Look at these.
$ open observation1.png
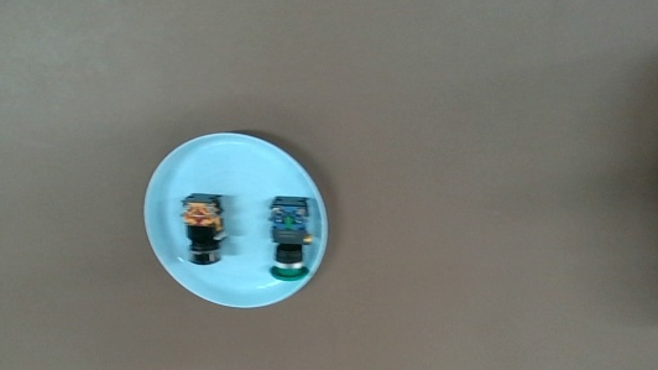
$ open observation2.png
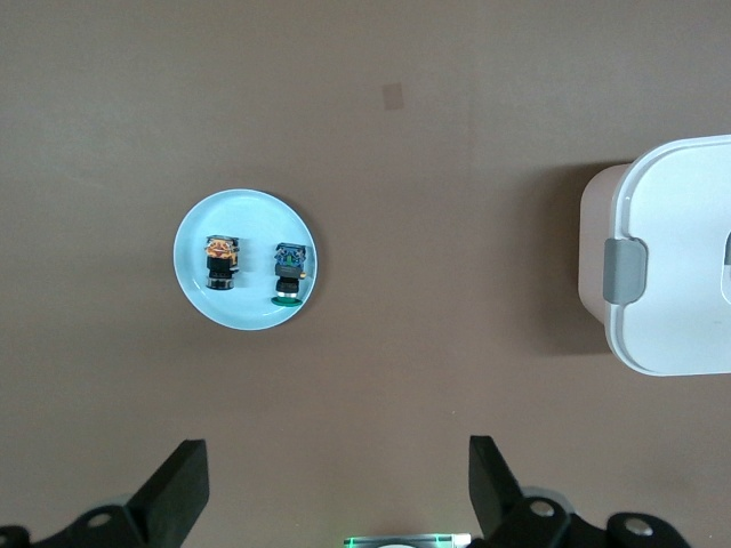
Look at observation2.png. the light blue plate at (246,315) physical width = 18.5 cm.
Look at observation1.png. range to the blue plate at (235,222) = 49.1 cm.
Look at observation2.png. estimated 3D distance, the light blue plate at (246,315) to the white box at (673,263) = 49.2 cm.
